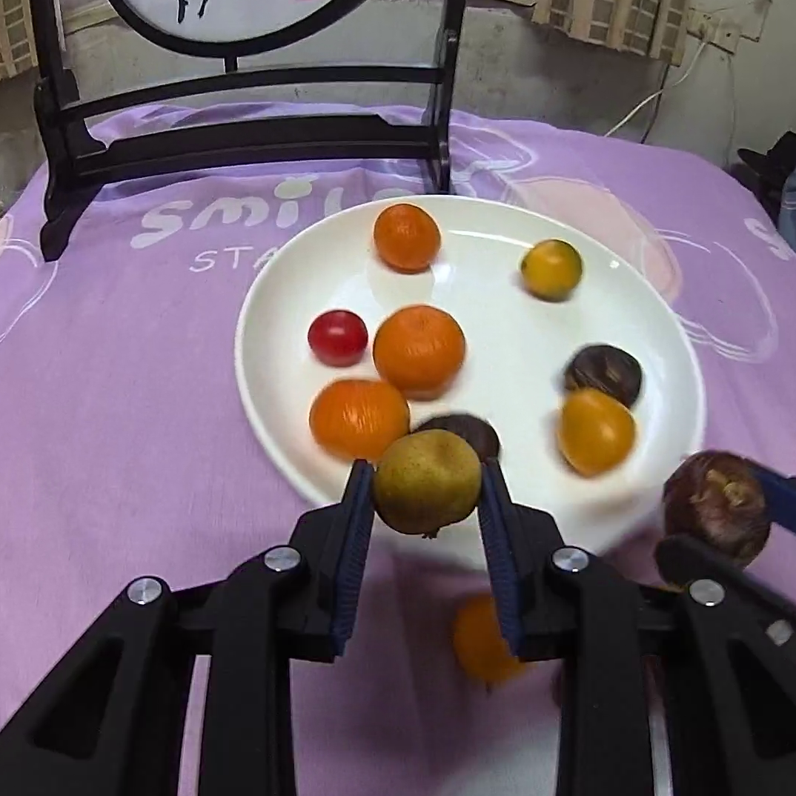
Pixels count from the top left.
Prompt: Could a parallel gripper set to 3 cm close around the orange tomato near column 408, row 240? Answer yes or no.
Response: no

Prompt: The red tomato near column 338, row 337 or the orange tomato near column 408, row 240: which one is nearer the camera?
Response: the red tomato

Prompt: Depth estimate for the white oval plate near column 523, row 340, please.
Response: 11 in

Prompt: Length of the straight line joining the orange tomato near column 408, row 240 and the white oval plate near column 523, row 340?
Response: 4 in

